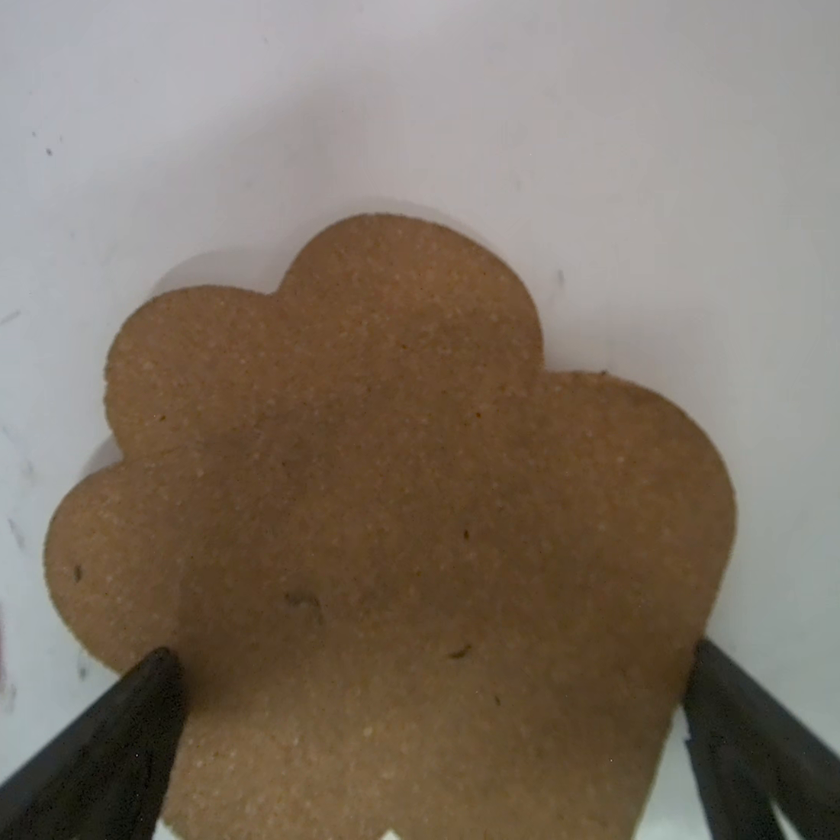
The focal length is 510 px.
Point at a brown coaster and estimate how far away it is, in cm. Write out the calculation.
Pixel: (416, 536)
Edge pixels: (50, 527), (733, 527)
Size in pixels = 733 − 50 = 683 px
Real size ≈ 12.2 cm
Distance = focal length × real size / size in pixels = 510 × 12.2 / 683 = 9.1 cm
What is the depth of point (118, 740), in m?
0.076
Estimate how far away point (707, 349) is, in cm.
9.4
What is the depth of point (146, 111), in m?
0.101
